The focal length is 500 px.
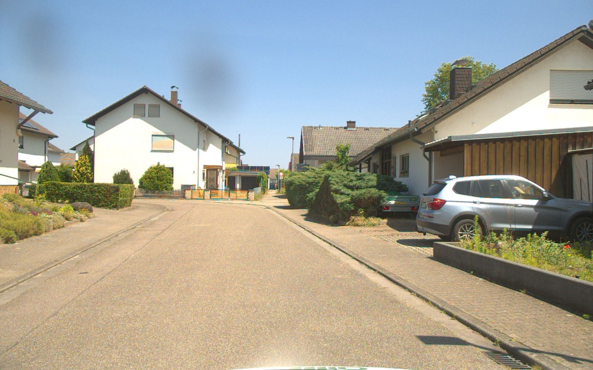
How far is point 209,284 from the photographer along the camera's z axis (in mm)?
7554

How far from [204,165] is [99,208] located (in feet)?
81.6

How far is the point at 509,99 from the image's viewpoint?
1855 centimetres

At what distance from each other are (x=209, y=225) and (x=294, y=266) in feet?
29.0

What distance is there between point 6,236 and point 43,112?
33.6 feet

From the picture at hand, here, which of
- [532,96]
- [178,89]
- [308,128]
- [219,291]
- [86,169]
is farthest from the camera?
[308,128]

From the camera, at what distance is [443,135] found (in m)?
18.5

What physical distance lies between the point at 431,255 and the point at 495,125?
9.69m

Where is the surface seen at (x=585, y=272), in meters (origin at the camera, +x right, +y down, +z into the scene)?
(4.13, 1.26, 7.25)

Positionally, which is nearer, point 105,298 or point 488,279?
point 105,298

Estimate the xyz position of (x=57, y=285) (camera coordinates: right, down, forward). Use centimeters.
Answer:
(-368, 150, 753)

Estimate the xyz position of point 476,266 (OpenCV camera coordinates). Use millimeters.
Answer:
(3113, 1430, 8877)

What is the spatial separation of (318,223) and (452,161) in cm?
557

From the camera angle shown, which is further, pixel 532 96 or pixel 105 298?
pixel 532 96

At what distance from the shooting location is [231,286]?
292 inches

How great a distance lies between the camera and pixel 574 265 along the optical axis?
8451 mm

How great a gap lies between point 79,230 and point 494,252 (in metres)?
12.2

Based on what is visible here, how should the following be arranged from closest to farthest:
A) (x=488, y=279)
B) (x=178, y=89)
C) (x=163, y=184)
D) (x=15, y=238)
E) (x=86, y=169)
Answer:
1. (x=488, y=279)
2. (x=15, y=238)
3. (x=163, y=184)
4. (x=86, y=169)
5. (x=178, y=89)

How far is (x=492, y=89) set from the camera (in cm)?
1799

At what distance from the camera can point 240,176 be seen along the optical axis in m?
66.5

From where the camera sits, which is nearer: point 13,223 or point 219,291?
point 219,291

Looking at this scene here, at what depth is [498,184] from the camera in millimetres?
12237

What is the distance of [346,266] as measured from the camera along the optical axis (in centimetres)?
962
